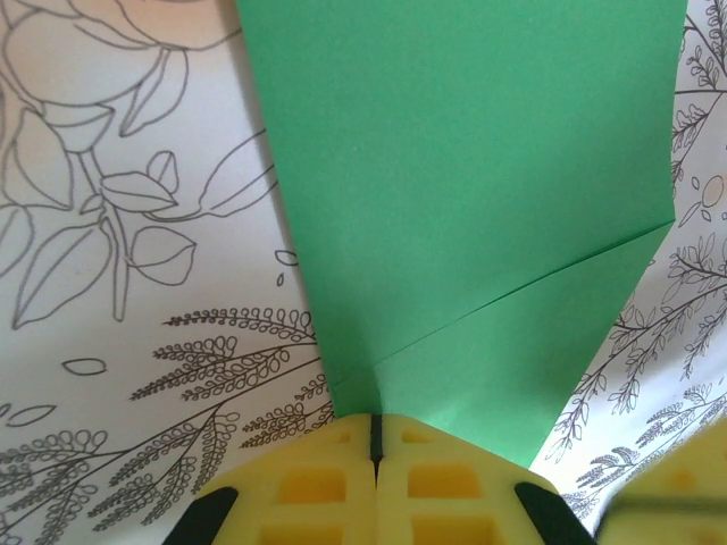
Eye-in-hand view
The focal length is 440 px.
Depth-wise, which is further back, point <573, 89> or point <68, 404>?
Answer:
Point <573, 89>
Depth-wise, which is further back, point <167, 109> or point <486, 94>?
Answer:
Point <486, 94>
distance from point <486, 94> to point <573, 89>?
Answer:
About 2.2 cm
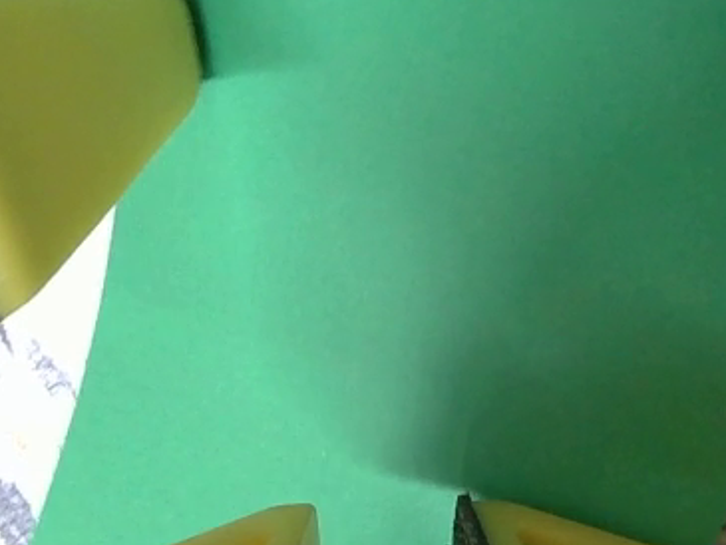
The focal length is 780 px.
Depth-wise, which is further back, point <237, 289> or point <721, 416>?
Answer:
Point <237, 289>
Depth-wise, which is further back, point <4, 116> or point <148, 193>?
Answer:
Point <148, 193>
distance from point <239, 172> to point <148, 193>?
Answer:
About 2.2 cm
